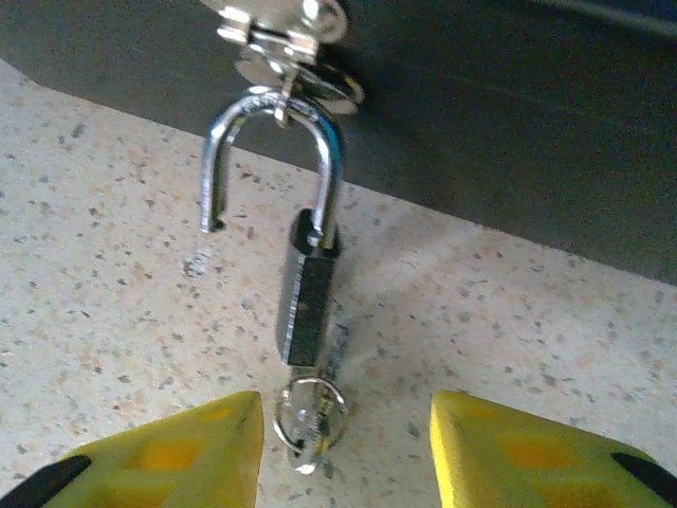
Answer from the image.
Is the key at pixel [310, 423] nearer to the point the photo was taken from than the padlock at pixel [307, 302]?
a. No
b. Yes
a. No
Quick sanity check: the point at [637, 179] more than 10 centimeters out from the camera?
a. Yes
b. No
b. No
